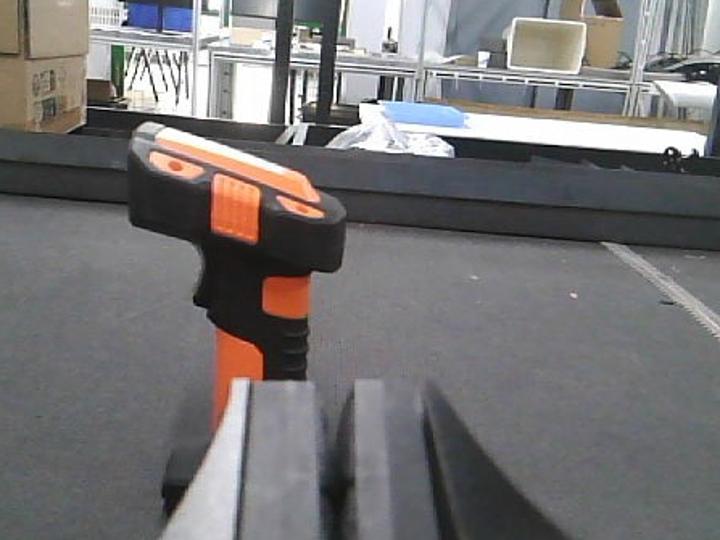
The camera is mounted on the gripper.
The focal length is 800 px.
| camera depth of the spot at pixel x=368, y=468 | 9.7 centimeters |
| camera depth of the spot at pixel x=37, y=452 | 43.9 centimeters |
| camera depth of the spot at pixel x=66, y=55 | 107.9 centimeters |
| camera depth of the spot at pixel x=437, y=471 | 9.6 centimeters |
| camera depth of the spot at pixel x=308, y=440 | 10.0 centimeters |
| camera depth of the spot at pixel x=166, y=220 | 33.6 centimeters |
